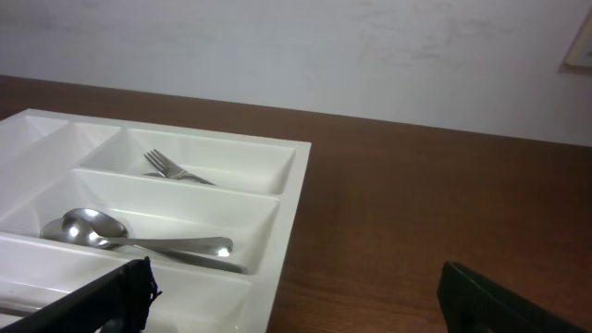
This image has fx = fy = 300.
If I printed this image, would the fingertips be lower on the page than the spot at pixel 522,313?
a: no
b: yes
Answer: a
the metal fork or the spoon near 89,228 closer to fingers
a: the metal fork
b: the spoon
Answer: b
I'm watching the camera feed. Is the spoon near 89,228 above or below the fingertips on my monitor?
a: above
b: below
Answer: a
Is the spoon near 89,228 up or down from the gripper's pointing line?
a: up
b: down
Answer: b
